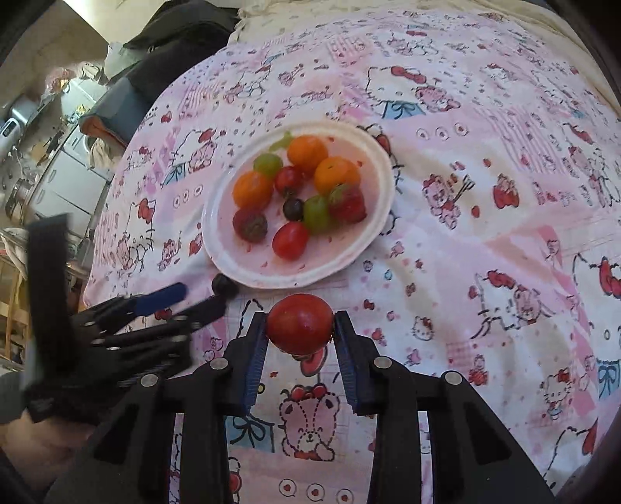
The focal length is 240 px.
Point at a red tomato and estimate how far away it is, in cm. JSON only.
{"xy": [300, 324], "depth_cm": 10.3}
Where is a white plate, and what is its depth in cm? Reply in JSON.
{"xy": [372, 232], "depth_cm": 17.8}
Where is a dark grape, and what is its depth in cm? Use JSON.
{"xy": [224, 286], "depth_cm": 20.8}
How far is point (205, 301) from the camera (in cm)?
16.8
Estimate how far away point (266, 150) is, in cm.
27.0
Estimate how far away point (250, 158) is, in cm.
27.0
